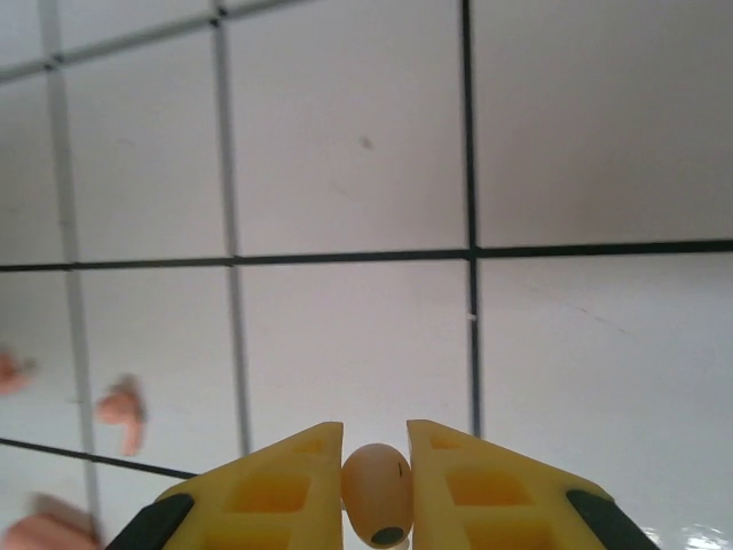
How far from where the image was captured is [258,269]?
0.615 ft

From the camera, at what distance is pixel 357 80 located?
165 millimetres

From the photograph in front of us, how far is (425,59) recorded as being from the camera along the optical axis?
156 millimetres

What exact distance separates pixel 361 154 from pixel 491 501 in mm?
128

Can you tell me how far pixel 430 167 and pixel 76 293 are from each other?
7.48 inches

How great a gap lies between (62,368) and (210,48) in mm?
179

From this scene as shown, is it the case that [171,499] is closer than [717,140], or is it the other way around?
[171,499]

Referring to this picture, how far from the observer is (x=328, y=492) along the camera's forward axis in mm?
63

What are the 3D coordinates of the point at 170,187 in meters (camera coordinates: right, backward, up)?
(-0.087, -0.201, 0.041)

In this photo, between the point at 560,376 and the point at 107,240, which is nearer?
the point at 560,376

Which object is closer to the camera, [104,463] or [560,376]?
[560,376]

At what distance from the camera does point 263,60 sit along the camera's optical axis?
0.178 m

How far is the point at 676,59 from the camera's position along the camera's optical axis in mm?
130

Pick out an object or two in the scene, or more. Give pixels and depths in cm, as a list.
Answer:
- whitish-beige earbud [378,493]: 8.3 cm
- pink earbud [120,407]: 21.7 cm

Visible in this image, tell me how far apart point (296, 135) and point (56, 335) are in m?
0.172

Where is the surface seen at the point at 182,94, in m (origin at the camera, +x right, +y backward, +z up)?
(-0.079, -0.194, 0.080)

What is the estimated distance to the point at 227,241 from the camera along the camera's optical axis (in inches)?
7.56

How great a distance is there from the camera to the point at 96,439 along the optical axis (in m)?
0.232
